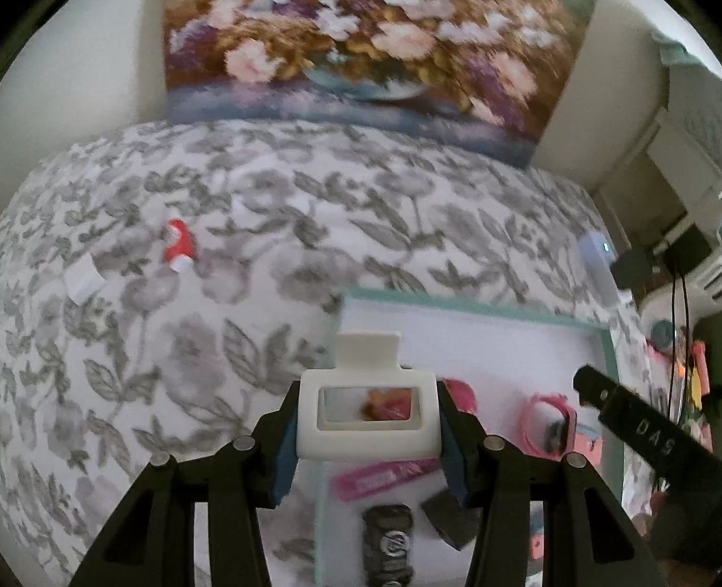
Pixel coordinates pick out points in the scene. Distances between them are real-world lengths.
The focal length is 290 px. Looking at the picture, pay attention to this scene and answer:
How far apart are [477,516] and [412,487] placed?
0.176ft

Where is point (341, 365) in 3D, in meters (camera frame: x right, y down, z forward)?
(-0.007, 0.027, 0.107)

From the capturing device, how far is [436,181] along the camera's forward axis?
33.6 centimetres

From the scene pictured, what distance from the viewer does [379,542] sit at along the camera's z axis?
0.432 feet

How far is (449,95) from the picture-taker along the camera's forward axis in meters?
0.33

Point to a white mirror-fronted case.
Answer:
(366,417)

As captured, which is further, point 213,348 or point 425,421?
point 213,348

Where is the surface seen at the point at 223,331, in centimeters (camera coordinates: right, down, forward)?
(-11.0, 2.9, 21.2)

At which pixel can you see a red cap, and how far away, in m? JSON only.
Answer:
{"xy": [178, 244], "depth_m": 0.222}

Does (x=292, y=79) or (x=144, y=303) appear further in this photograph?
(x=292, y=79)

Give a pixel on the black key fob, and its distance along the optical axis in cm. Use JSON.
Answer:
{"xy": [387, 547], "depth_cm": 12.8}

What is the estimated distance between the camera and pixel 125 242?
235mm

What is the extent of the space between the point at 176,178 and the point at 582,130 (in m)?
0.67

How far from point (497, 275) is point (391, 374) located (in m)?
0.23

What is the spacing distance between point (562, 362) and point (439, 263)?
16.6cm

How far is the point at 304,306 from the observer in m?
0.23

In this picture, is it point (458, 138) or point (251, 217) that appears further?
point (458, 138)

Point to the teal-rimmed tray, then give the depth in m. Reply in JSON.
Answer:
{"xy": [471, 308], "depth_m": 0.230}

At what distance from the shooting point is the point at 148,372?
0.606 ft

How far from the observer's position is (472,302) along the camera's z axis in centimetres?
22.4

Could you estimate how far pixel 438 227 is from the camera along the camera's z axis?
0.30 meters
